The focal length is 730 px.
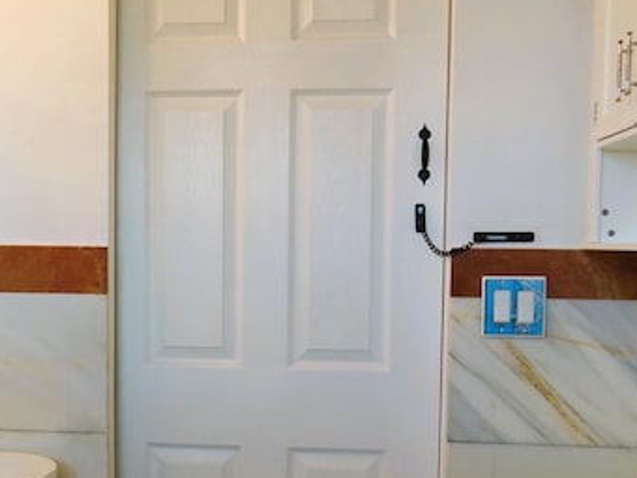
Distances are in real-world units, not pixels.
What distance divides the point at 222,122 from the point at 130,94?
0.23 metres

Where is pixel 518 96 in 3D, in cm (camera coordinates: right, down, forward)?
(42, -30, 164)

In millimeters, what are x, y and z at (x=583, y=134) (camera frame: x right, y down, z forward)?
(552, -215, 1634)

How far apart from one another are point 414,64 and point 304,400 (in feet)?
2.65

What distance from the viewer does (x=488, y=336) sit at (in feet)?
5.27

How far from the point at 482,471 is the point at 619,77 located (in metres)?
0.84

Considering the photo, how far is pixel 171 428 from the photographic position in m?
1.69

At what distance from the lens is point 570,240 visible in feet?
5.32

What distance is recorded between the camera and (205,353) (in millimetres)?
1704

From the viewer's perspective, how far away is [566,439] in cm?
161

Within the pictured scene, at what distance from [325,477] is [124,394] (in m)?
0.52

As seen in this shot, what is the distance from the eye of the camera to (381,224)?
1.72 m

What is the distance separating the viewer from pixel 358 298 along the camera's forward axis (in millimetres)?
1709

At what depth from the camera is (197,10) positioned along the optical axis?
1.73 meters

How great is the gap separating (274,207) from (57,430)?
714 millimetres

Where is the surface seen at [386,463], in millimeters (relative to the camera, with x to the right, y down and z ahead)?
(158, 525, 1690)

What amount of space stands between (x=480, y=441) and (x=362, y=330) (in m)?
0.35

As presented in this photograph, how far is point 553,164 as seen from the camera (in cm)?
163
